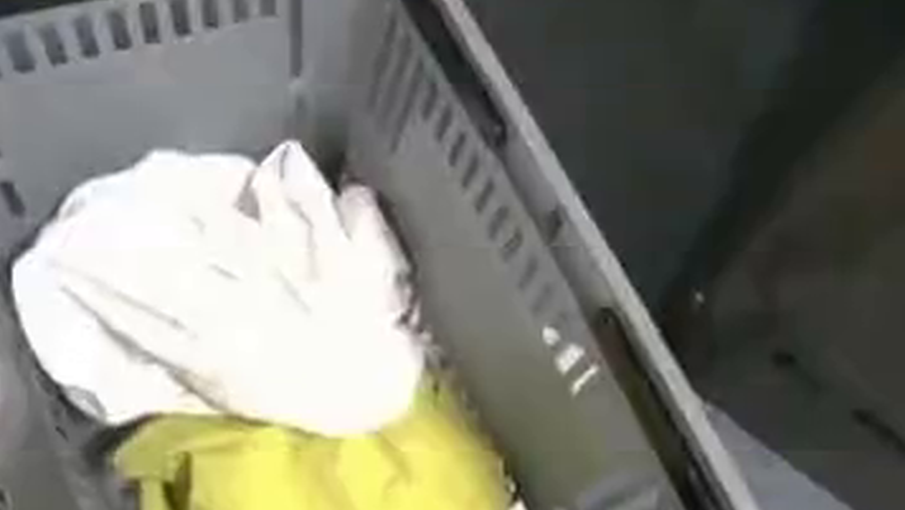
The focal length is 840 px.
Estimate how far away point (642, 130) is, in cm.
75.3
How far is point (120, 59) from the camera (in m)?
0.45
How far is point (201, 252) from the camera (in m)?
0.51
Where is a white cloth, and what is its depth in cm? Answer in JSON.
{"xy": [214, 298], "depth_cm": 49.6}
